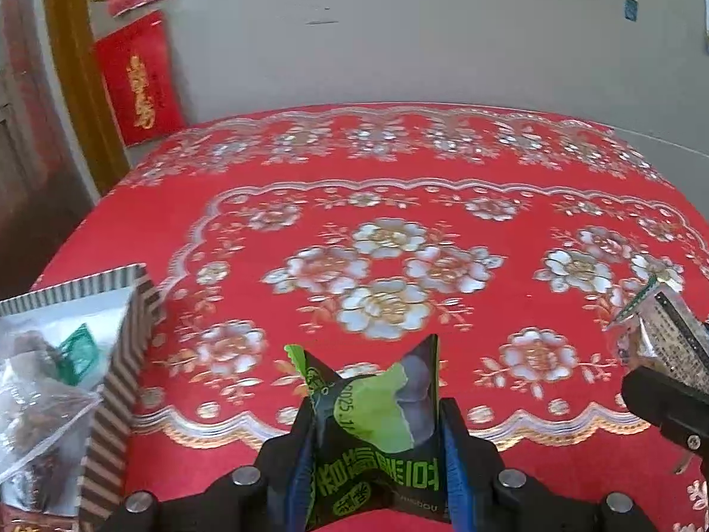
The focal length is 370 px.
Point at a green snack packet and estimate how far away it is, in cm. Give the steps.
Location: (379, 449)
Opposite edges: (315, 436), (437, 428)
Size in the image = √((437 - 315)² + (436 - 428)²) = 122 px
Actual size ≈ 3.4 cm
Distance = focal length · actual size / size in the image = 370 · 3.4 / 122 = 10.3 cm
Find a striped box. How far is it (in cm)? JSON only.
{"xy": [105, 460], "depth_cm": 14.4}
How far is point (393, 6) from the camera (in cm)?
43.1
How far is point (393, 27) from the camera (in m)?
0.460
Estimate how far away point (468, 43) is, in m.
0.475
